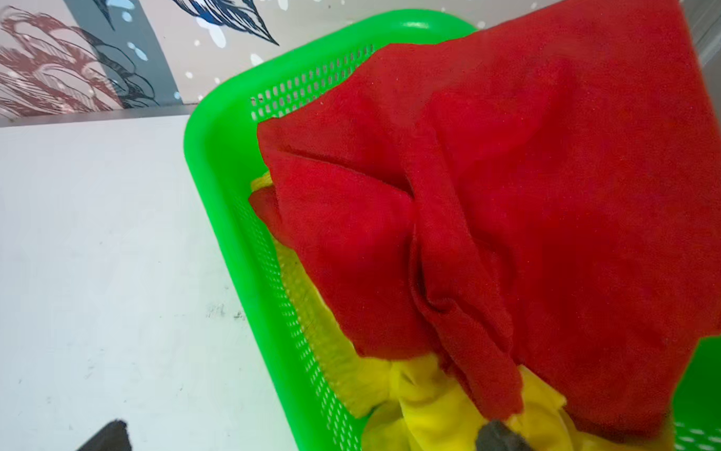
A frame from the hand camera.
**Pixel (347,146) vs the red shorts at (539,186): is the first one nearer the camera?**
no

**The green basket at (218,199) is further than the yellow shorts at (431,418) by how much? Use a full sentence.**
The depth gap between the yellow shorts at (431,418) and the farther green basket at (218,199) is 0.05 metres.

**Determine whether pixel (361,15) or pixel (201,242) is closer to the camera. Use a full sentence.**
In this photo, of pixel (361,15) and pixel (201,242), the one closer to the camera is pixel (201,242).

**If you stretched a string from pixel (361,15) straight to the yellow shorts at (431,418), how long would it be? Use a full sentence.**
Going straight from pixel (361,15) to the yellow shorts at (431,418) covers 0.38 metres.

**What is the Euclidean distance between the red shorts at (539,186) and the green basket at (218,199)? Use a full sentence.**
From the red shorts at (539,186) to the green basket at (218,199) it is 0.20 metres.

